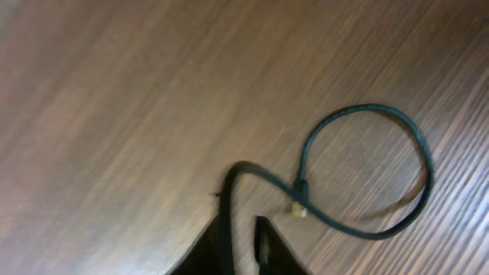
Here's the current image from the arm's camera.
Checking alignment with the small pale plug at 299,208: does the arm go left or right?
Right
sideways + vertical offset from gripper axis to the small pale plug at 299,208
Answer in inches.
2.1in to the right, then 3.3in down
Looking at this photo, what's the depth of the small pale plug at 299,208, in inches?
9.0in
